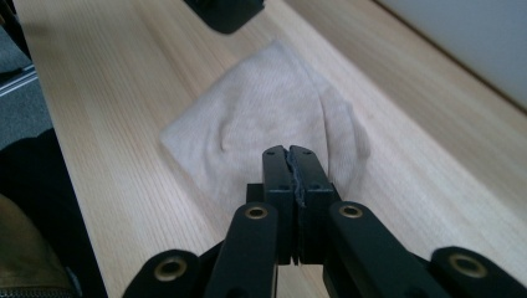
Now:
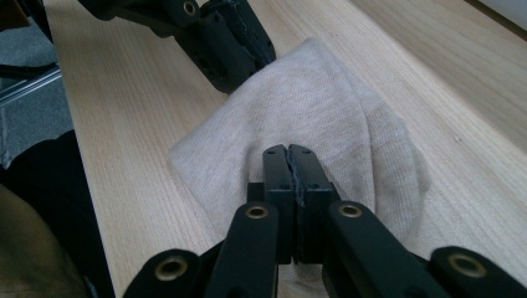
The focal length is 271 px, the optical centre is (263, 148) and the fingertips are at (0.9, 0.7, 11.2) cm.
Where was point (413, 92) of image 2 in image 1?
[339, 80]
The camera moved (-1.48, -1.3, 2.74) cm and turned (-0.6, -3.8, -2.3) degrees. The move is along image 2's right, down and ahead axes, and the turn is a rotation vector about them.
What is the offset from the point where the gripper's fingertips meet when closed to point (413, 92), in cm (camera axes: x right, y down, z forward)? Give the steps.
Match in image 1: (339, 80)
Lens distortion: small
Without the rotation = (339, 80) rotated by (0.6, 3.8, 2.3) degrees = (362, 79)
Disparity in x = 362 - 413 = -51 px
Pixels from centre = 362 - 263 = 99 px
Depth = (focal length * move right - pixels from centre * move ahead) / disparity = (271 * (-1.48) - 99 * 2.74) / (-51) = (-401.08 - 271.26) / (-51) = -672.34 / (-51) = 13.2 cm
Right of the camera = (x - centre x) * depth / focal length = (413 - 263) * 13.2 / 271 = 7.3 cm
Down from the camera = (y - centre y) * depth / focal length = (92 - 148) * 13.2 / 271 = -2.7 cm
From the fingertips = (right, down, depth) - fingertips = (7.3, -2.7, 13.2) - (0.9, 0.7, 11.2) = (6.4, -3.4, 2.0) cm
Between the fingers? no
